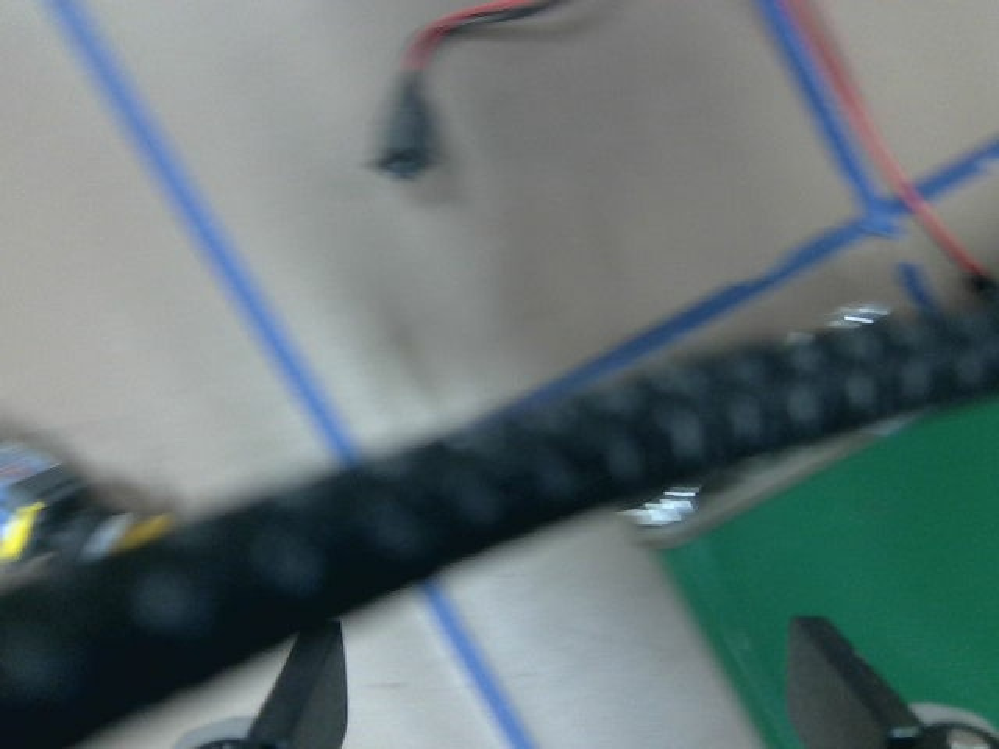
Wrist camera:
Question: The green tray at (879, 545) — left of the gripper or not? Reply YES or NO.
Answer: NO

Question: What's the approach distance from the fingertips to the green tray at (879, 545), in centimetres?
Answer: 7.4

